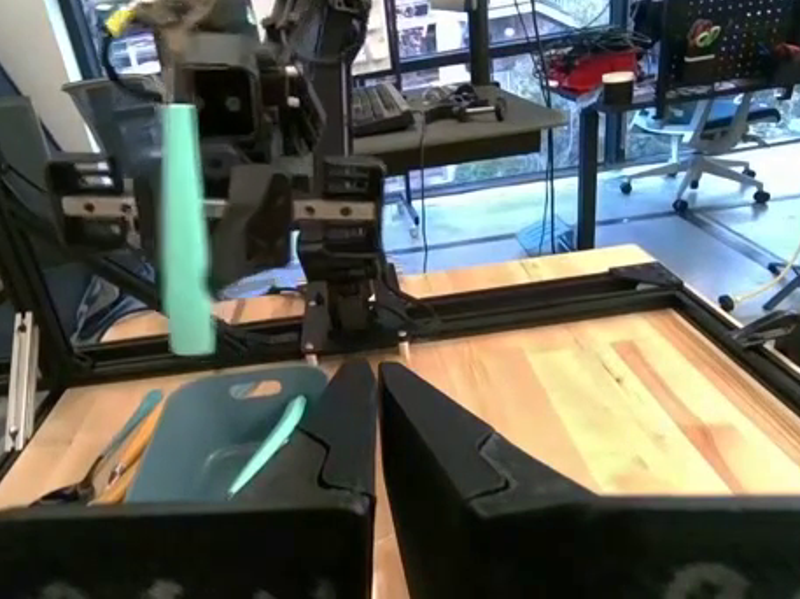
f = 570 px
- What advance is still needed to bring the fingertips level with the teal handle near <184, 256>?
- Close to 13.1 centimeters.
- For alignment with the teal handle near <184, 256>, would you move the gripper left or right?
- I'm going with left.
